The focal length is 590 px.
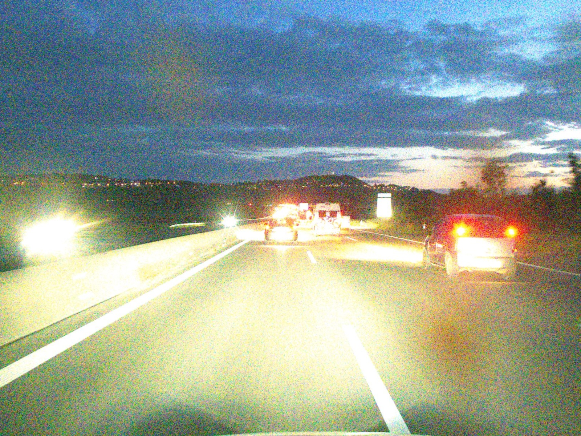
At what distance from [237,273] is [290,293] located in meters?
4.36

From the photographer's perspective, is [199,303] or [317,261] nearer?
[199,303]

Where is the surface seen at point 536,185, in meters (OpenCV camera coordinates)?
(17.12, -2.13, 40.46)

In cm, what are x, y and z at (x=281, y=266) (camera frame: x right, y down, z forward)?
(-27, 145, 1847)

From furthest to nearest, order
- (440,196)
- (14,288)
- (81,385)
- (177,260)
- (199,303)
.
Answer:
1. (440,196)
2. (177,260)
3. (199,303)
4. (14,288)
5. (81,385)

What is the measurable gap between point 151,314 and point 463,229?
8.21m

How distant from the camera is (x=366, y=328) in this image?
8153 millimetres

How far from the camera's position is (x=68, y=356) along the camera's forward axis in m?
6.54

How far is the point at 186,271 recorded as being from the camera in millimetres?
16400

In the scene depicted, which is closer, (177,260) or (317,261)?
(177,260)

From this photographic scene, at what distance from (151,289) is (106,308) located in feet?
8.97

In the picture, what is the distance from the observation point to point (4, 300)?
720 centimetres

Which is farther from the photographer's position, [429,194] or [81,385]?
[429,194]

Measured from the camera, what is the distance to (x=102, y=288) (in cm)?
1071

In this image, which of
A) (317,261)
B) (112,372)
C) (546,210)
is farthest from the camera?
(546,210)

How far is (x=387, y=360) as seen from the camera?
639 centimetres

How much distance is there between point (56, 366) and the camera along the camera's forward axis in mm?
6081

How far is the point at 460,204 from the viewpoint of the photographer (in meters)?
57.7

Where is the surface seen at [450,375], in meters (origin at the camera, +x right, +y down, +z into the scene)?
(1.61, 1.50, 5.85)

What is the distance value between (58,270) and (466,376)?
245 inches

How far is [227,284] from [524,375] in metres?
8.43

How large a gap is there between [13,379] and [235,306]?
4849 mm

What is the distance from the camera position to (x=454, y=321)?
8.87m
